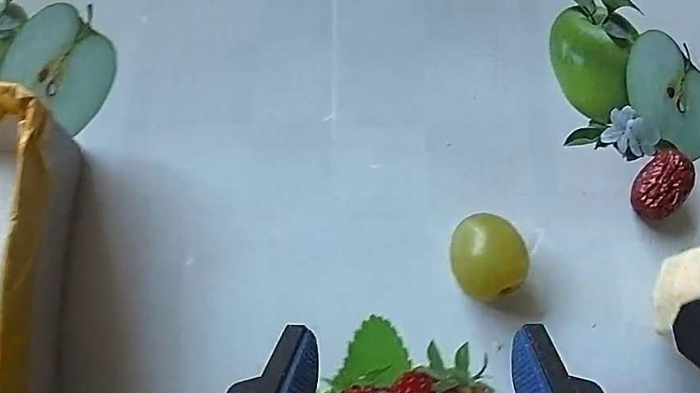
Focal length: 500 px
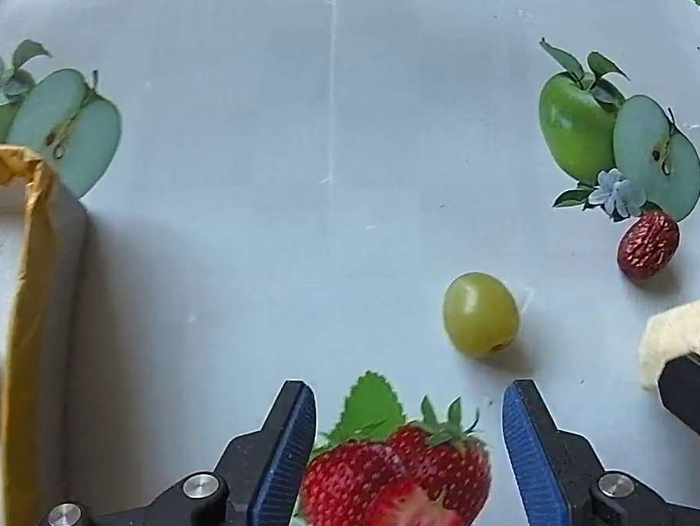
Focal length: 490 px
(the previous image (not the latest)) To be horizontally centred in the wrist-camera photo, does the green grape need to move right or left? left
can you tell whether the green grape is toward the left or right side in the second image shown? right
